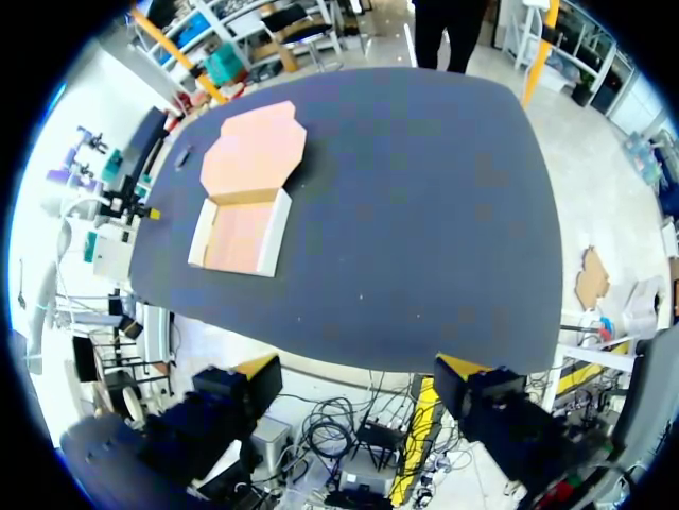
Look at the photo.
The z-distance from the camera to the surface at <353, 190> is 13.8 inches.
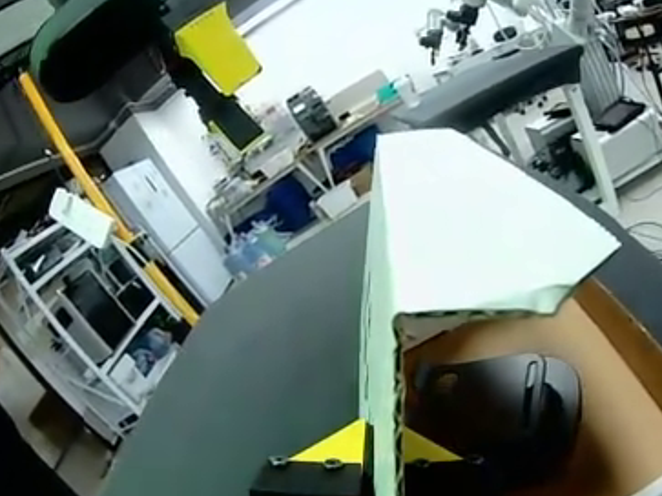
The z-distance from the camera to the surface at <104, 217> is 37.2 inches.
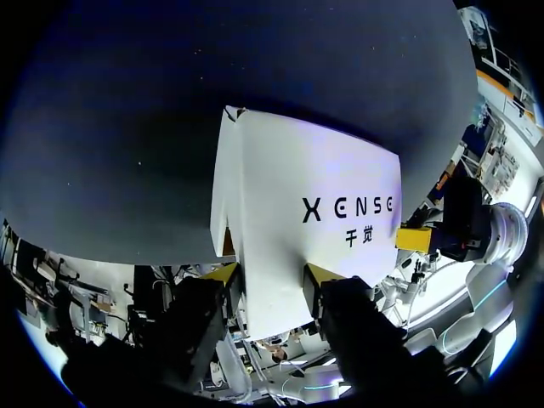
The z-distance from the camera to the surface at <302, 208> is 4.3 inches.
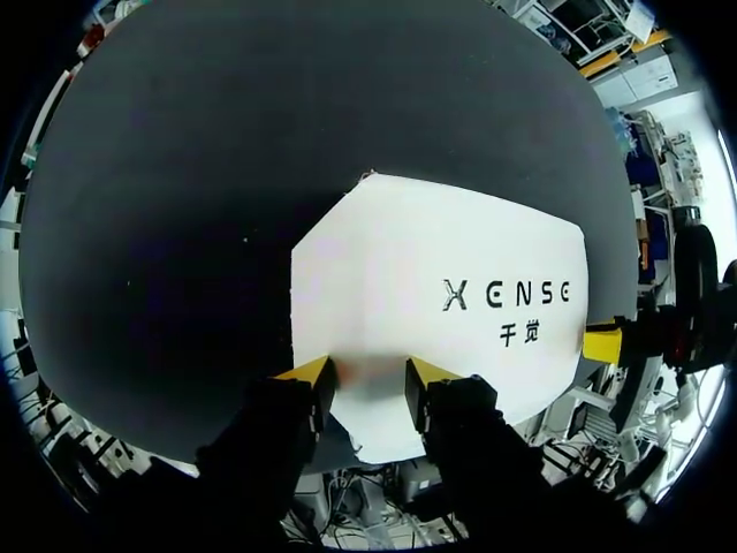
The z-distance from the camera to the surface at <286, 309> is 5.3 inches.
